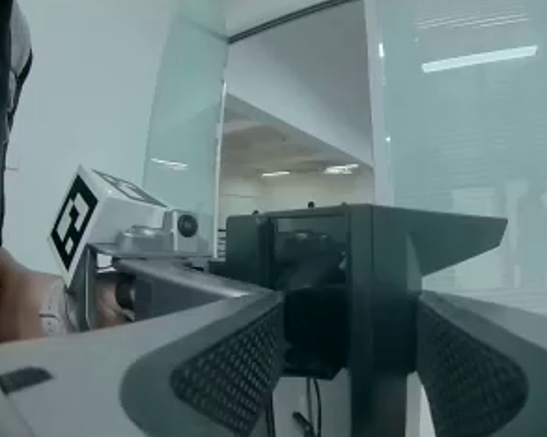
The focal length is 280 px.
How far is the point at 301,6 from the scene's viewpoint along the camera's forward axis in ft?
3.831

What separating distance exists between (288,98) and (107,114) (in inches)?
32.43

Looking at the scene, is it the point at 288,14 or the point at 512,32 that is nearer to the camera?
the point at 512,32

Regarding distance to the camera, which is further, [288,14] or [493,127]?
[288,14]

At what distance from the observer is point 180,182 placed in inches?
52.76

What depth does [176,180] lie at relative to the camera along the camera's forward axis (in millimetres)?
1325

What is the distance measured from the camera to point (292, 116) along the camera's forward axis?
1.328 meters

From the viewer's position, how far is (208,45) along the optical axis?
141.2cm

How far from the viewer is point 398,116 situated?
92.6 cm

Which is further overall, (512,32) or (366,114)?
(366,114)

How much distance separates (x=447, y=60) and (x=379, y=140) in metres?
0.414

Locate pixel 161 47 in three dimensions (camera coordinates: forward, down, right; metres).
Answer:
(1.219, -0.785, -0.585)

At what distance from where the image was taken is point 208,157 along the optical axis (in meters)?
1.449

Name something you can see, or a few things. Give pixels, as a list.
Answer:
- telephone (350, 331)

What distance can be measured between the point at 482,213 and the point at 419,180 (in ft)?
0.820

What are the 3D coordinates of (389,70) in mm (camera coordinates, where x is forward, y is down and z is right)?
(936, -578, 440)

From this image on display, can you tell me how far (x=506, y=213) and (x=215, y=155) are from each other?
52.78 inches

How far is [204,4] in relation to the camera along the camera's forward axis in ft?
4.493
